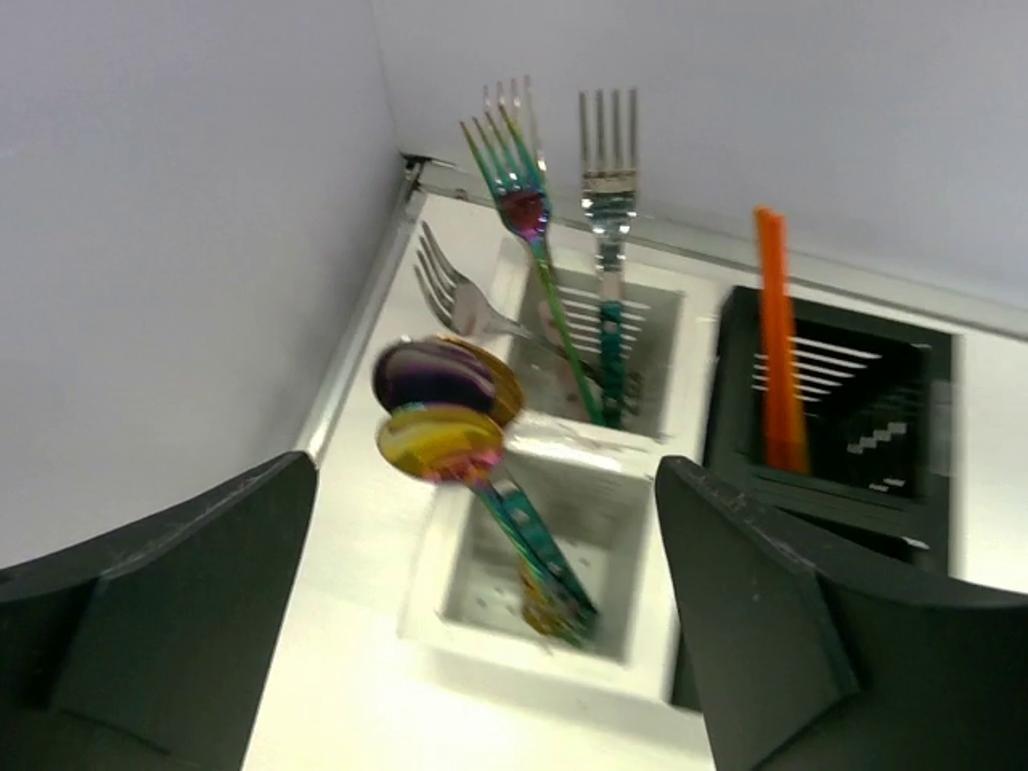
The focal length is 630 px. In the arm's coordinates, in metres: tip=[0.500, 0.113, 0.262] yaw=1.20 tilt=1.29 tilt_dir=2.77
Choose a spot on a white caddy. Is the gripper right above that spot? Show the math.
White caddy: pixel (463, 554)
Going straight down, the gripper lands at: (495, 583)
Gap right in the picture ≈ -0.012 m
Gap up in the picture ≈ -0.002 m
Picture right, in the arm's axes = (cos(yaw), sin(yaw)) = (cos(1.20), sin(1.20)) = (0.362, 0.932)
Picture up, in the arm's axes = (-sin(yaw), cos(yaw)) = (-0.932, 0.362)
Move = gap right × picture right + gap up × picture up = -0.012 × (0.362, 0.932) + (-0.002) × (-0.932, 0.362) = (-0.002, -0.012) m
New position = tip + move = (0.500, 0.113) + (-0.002, -0.012) = (0.498, 0.101) m
Length of the move = √((-0.002)² + (-0.012)²) = 0.012 m
Lined up (within 0.02 m)? 0.012 < 0.02, so yes
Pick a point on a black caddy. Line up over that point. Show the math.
Black caddy: pixel (726, 403)
Going straight down, the gripper lands at: (495, 583)
Gap right in the picture ≈ 0.101 m
Gap up in the picture ≈ 0.062 m
Picture right, in the arm's axes = (cos(yaw), sin(yaw)) = (cos(1.20), sin(1.20)) = (0.362, 0.932)
Picture up, in the arm's axes = (-sin(yaw), cos(yaw)) = (-0.932, 0.362)
Move = gap right × picture right + gap up × picture up = 0.101 × (0.362, 0.932) + 0.062 × (-0.932, 0.362) = (-0.021, 0.117) m
New position = tip + move = (0.500, 0.113) + (-0.021, 0.117) = (0.479, 0.230) m
Length of the move = √((-0.021)² + 0.117²) = 0.119 m
Lined up already (within 0.02 m)? 0.119 ≥ 0.02, so no
